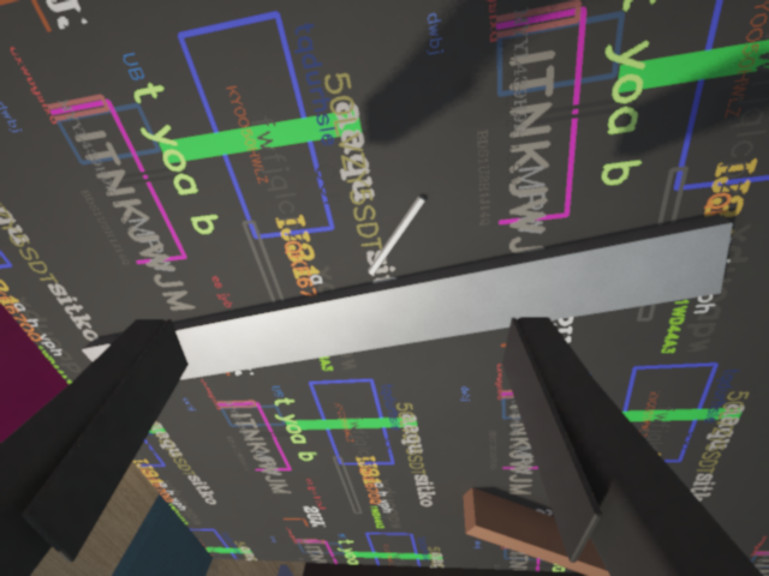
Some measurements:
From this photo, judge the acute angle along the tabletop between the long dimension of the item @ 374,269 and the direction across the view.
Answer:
59°
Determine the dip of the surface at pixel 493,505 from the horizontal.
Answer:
90°
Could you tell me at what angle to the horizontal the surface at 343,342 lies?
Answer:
0°
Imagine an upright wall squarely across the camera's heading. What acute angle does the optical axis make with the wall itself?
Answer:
34°
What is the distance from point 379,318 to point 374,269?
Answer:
2.2 cm
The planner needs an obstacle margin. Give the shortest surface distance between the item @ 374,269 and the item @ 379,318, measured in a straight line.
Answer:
0.5 cm
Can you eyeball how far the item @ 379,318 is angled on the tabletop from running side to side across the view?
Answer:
17°
